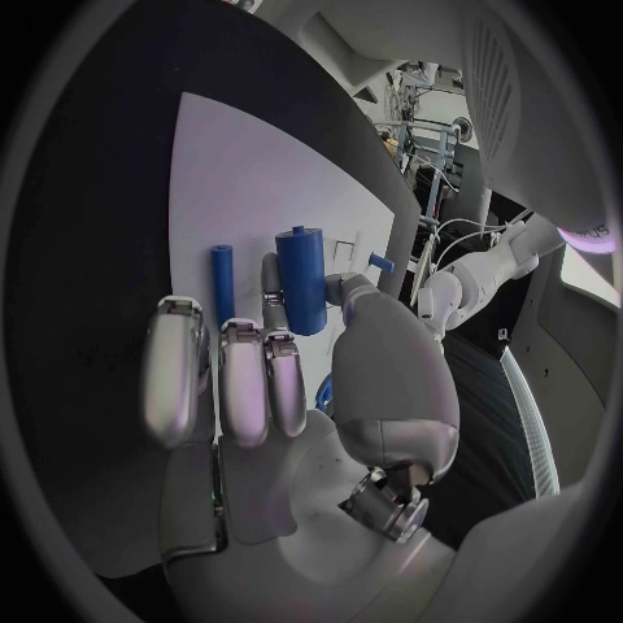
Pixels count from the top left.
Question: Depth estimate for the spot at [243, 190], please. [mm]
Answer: 104 mm

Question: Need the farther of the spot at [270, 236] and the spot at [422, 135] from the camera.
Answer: The spot at [422, 135]

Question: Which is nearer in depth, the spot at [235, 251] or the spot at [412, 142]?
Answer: The spot at [235, 251]

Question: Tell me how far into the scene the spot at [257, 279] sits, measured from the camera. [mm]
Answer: 141 mm

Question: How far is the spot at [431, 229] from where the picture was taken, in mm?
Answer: 1170 mm

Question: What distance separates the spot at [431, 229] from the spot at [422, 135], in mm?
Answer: 1921 mm

